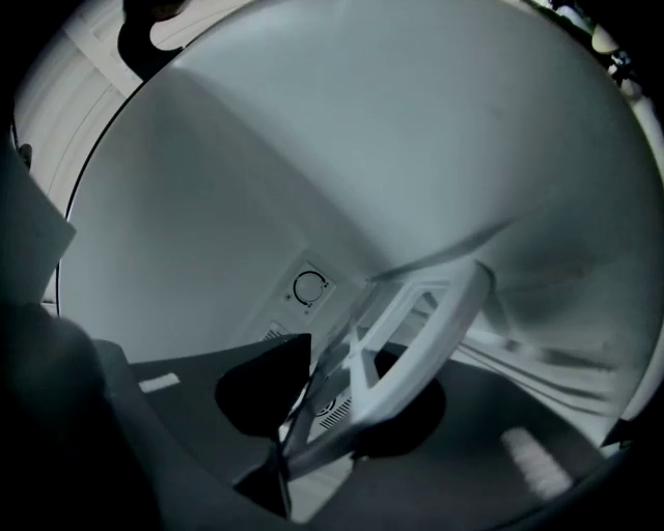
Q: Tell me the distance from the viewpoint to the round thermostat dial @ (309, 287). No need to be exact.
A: 21 cm
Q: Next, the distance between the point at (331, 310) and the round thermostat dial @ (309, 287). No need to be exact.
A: 4 cm
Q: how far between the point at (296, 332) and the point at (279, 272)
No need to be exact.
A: 9 cm
